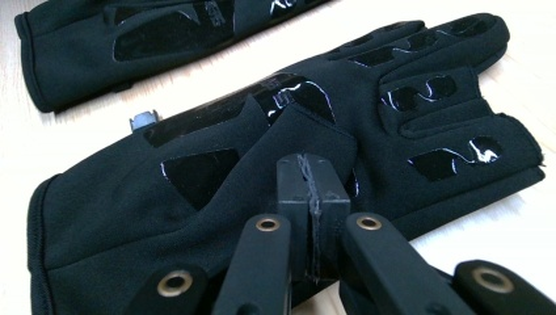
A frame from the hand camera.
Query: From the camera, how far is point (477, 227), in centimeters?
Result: 9.9cm from the camera.
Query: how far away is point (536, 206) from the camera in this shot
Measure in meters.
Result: 0.114m from the camera.
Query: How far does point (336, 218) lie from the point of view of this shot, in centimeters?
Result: Maybe 7.5cm.
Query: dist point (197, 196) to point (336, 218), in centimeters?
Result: ~5.2cm
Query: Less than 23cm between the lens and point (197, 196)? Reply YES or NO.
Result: YES
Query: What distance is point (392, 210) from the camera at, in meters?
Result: Point (392, 210) sits about 0.098m away.
